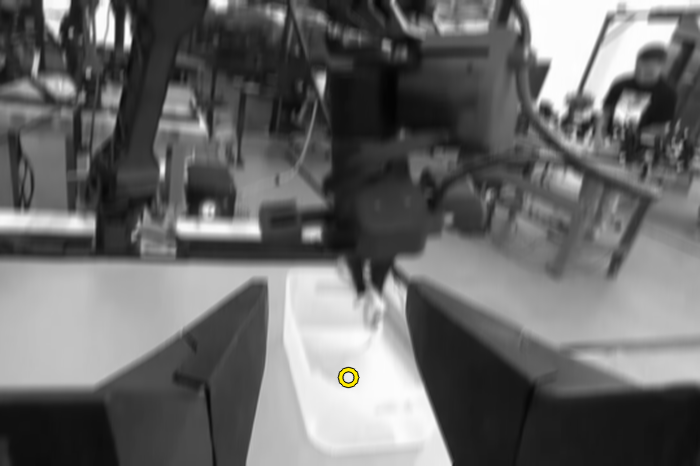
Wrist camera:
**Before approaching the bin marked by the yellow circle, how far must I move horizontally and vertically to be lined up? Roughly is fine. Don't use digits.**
Three centimetres to the right, then twenty-five centimetres down.

